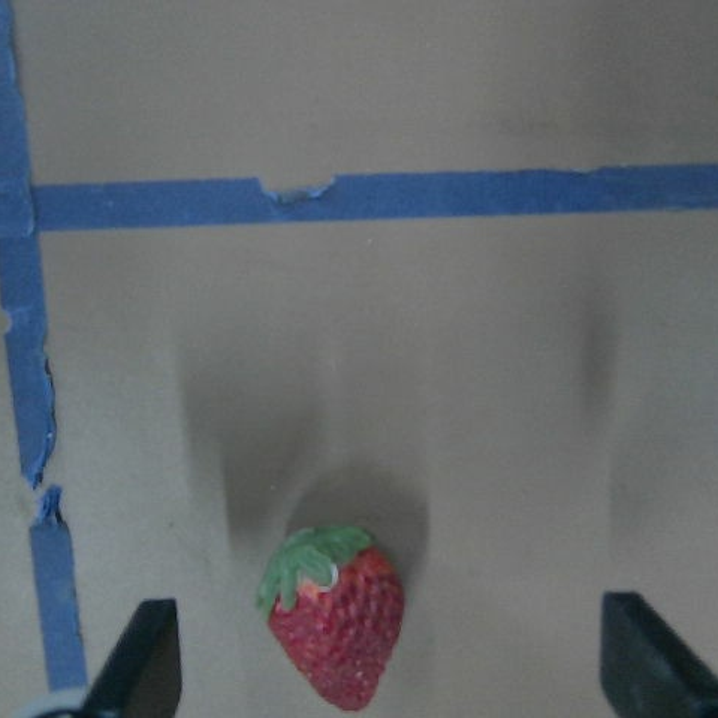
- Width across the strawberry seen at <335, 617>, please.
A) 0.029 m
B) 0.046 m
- A
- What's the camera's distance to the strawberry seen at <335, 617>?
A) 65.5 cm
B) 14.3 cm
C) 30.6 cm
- B
